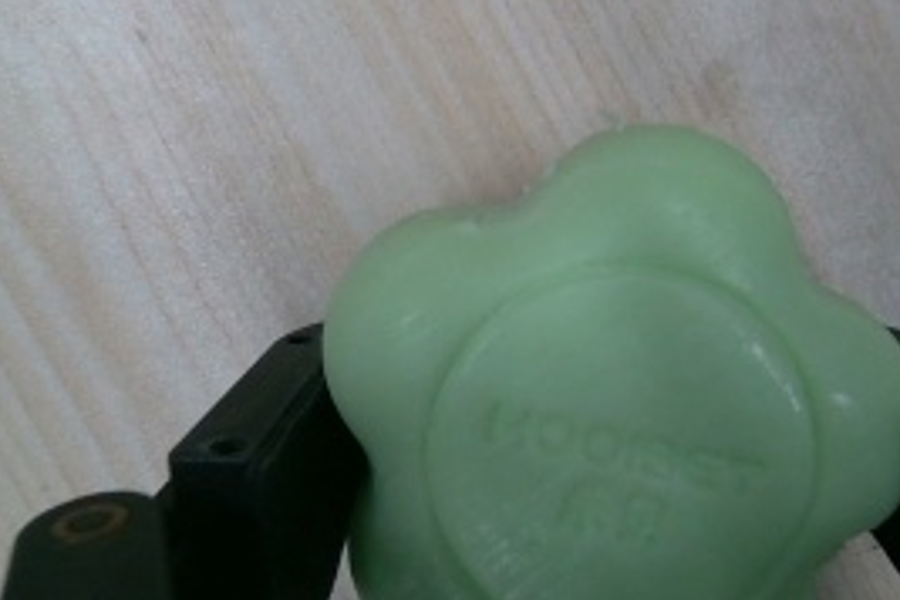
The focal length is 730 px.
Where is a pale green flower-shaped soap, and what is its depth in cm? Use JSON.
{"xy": [635, 412], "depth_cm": 6.6}
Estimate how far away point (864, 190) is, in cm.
10.5
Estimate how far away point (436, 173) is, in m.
0.102
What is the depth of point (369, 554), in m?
0.076
